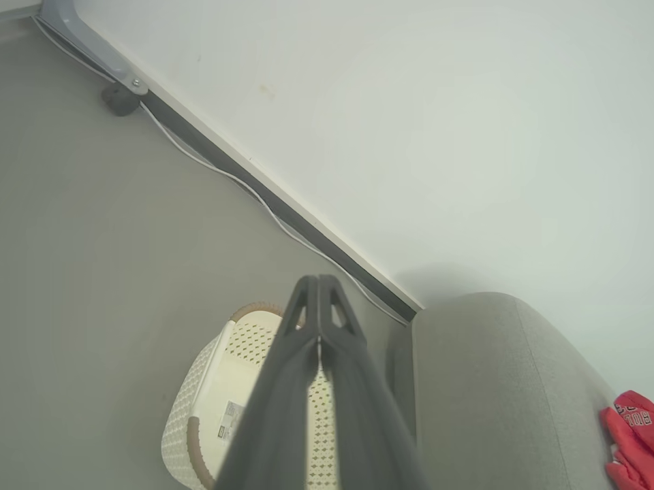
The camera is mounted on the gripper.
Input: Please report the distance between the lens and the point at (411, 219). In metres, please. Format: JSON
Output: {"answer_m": 0.786}
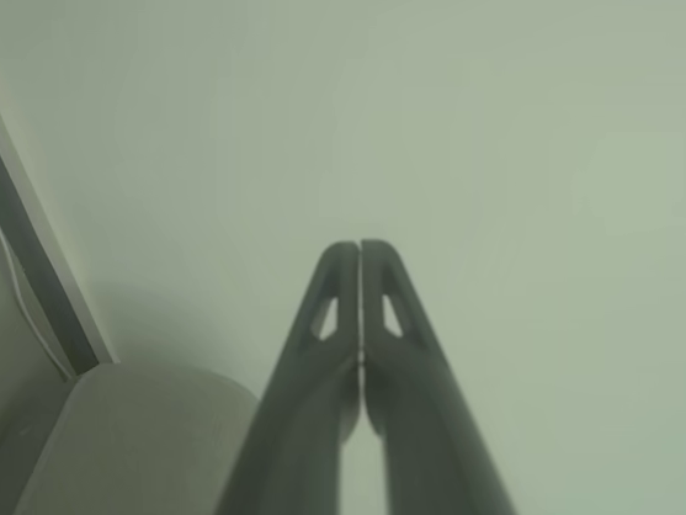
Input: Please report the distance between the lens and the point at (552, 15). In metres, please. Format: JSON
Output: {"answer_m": 0.573}
